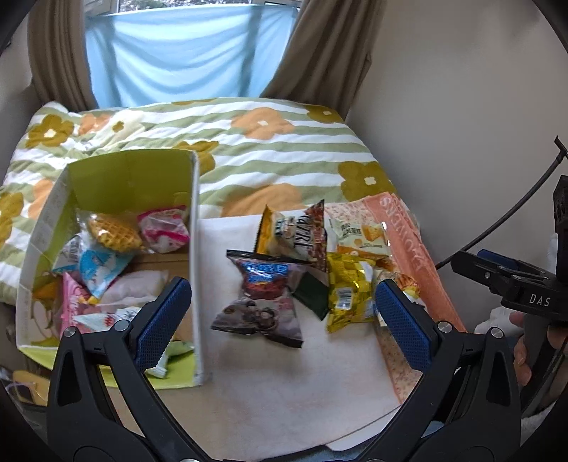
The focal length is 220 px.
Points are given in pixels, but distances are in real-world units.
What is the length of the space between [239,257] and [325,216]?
20.5 cm

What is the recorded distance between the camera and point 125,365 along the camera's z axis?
0.136 feet

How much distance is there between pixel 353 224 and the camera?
1.170 feet

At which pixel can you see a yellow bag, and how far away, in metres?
(350, 297), 0.284 metres

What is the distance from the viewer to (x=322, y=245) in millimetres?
325

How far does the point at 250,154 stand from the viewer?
0.79 m

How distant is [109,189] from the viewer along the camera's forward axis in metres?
0.28

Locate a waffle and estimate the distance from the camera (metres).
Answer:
(114, 233), 0.236 metres

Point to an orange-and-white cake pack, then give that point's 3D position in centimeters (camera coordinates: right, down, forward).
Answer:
(360,236), at (12.7, 3.3, 34.5)

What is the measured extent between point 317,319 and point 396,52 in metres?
1.24

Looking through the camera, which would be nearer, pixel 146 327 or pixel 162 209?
pixel 146 327

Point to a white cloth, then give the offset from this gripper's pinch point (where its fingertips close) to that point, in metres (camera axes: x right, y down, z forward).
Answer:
[266, 377], offset (-0.023, 0.178, 0.102)

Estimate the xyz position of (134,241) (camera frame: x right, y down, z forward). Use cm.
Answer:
(-21.9, 3.6, 26.5)

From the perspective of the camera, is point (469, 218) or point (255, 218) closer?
point (255, 218)

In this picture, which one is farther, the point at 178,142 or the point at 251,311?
the point at 178,142

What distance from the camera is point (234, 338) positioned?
258 millimetres

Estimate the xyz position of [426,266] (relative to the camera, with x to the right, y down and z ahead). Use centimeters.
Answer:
(26.5, 9.3, 33.6)

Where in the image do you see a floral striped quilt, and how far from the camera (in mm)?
(249,149), 809 mm

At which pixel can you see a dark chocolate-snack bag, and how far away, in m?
(265,302), 0.237 m

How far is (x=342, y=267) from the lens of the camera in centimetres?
30.0

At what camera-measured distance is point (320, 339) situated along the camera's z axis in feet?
0.91

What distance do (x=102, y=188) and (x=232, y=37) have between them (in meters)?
1.23

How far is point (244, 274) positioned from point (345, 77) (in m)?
1.35
